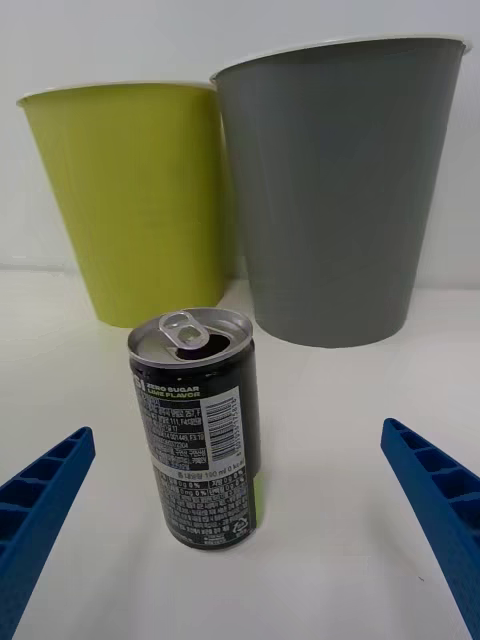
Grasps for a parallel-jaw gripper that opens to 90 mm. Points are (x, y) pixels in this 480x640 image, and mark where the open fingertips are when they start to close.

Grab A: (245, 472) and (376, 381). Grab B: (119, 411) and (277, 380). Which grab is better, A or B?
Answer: B

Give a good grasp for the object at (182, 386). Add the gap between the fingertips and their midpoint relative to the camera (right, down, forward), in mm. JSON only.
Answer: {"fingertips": [[112, 403], [281, 377]], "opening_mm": 74, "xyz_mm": [-16, 29, 170]}

